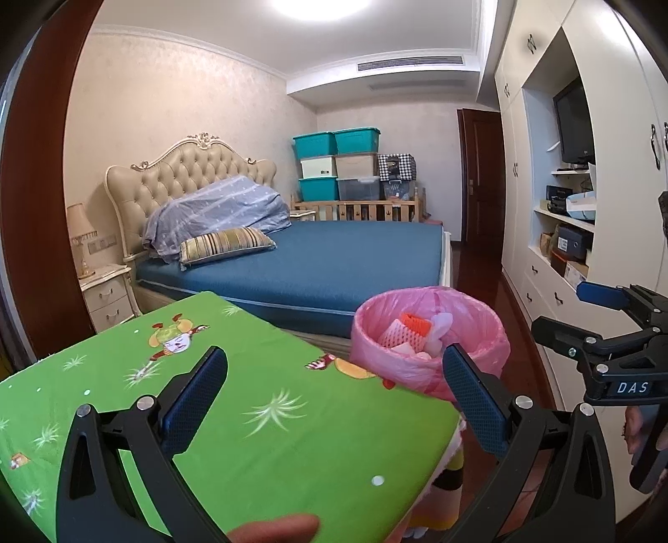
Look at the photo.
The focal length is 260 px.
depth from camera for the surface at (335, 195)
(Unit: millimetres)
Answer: 3351mm.
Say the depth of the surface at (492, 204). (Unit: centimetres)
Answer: 303.6cm.
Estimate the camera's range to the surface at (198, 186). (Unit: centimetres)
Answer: 199.5cm.
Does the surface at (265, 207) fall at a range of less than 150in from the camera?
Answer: Yes.
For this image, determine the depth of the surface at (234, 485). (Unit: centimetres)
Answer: 15.8cm.
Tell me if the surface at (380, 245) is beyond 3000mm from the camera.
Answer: No.
